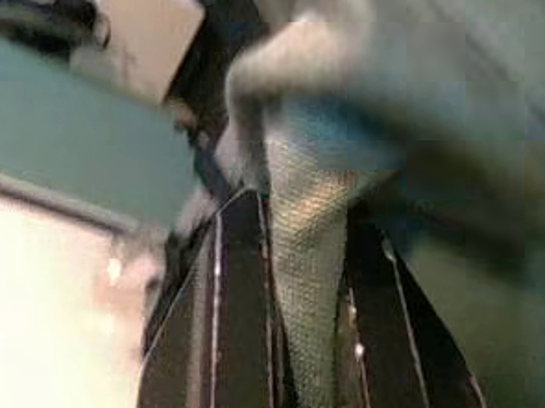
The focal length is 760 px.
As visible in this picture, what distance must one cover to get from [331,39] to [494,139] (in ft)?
0.073

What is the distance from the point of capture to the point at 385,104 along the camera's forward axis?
0.279 feet

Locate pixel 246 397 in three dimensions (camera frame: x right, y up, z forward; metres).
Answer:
(-0.002, -0.017, 0.069)

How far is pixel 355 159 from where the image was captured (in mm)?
82

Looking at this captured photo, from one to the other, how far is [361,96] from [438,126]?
0.40 inches

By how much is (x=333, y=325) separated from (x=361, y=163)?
0.057 ft

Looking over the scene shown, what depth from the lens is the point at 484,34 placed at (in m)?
0.086

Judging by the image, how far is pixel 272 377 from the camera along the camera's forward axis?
7.2 cm

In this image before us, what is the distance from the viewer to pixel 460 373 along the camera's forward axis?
0.249 feet

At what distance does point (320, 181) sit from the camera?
82 millimetres

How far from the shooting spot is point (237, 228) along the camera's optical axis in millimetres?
85

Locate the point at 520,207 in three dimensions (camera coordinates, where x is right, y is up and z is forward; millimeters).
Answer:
(31, 0, 97)

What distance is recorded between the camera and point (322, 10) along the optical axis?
0.295 feet

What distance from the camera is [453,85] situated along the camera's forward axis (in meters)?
0.086

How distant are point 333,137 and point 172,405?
3.2 centimetres

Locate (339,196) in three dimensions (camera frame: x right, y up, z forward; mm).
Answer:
(7, 1, 82)
